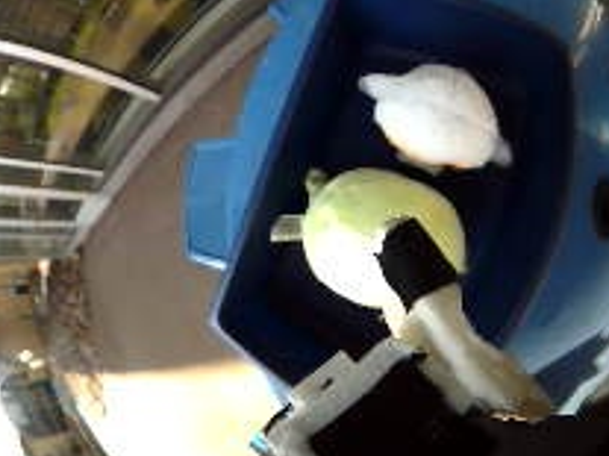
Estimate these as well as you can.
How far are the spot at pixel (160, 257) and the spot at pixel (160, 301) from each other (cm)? Roughly 39.0 cm in a straight line.
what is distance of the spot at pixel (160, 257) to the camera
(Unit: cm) I'd say 155.6 cm.
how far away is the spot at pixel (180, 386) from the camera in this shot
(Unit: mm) I'd estimate 1589 mm.
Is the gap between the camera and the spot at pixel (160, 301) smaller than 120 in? Yes
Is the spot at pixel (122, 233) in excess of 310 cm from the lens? No
